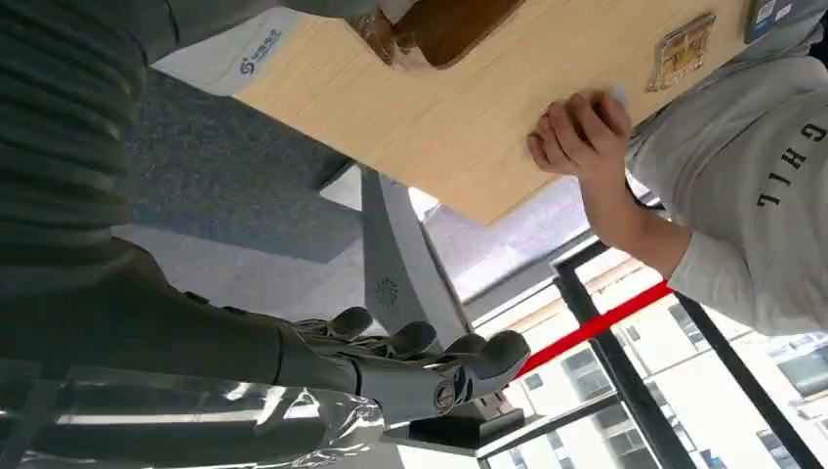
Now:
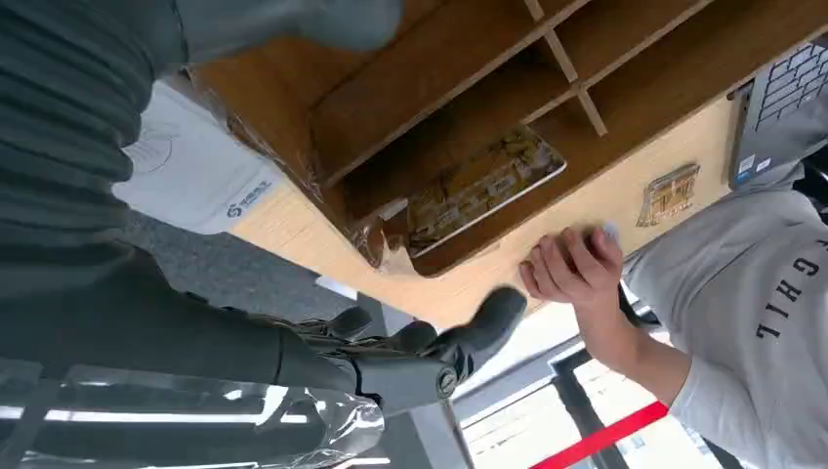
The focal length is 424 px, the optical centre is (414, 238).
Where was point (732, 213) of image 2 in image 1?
[742, 85]
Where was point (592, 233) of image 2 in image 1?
[601, 98]
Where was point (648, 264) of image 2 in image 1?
[654, 143]
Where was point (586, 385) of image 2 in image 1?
[587, 284]
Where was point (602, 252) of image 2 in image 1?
[611, 118]
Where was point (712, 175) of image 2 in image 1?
[727, 26]
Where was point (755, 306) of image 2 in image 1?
[758, 176]
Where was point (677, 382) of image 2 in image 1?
[676, 256]
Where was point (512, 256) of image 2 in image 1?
[520, 128]
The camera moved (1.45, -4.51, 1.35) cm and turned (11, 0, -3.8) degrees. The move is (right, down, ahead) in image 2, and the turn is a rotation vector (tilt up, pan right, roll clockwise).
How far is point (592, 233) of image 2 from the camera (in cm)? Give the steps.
In image 1: (601, 98)
Lens distortion: small
Corrected for the turn = (601, 98) rotated by (-11, 0, 3.8) degrees = (599, 196)
Parallax in y = 196 - 233 = -37 px
Pixels from centre = 196 - 238 = -42 px
Depth = (focal length * move down - pixels from centre * move ahead) / parallax = (424 * (-4.51) - (-42) * 1.35) / (-37) = (-1912.24 - (-56.7)) / (-37) = -1855.54 / (-37) = 50.1 cm
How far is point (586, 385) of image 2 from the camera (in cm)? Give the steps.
In image 1: (587, 284)
Lens distortion: small
Corrected for the turn = (587, 284) rotated by (-11, 0, 3.8) degrees = (588, 381)
Parallax in y = 381 - 385 = -4 px, too small to triangulate
Estimated depth ≈ 349.6 cm
